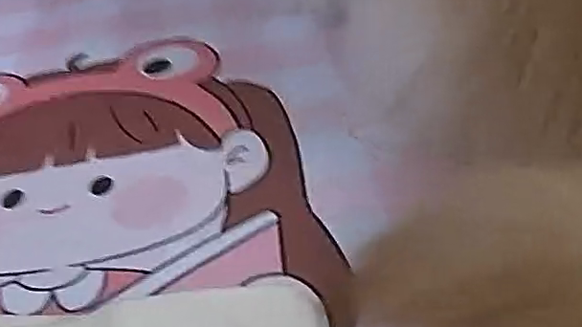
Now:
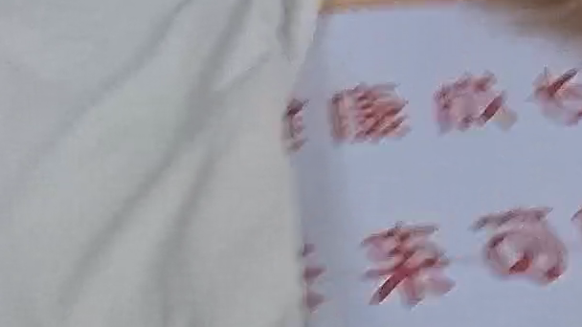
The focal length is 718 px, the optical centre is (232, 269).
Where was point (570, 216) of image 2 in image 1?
out of view
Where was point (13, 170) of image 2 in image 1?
out of view
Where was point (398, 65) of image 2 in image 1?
out of view
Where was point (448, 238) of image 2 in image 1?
out of view
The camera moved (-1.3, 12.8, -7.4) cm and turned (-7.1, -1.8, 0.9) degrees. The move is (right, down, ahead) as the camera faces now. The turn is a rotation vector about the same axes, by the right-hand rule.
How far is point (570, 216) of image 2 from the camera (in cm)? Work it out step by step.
Same point in image 1: out of view, so can't triangulate
Depth ≈ 20.2 cm
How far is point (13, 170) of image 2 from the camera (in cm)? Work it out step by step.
Same point in image 1: out of view, so can't triangulate
Depth ≈ 24.2 cm
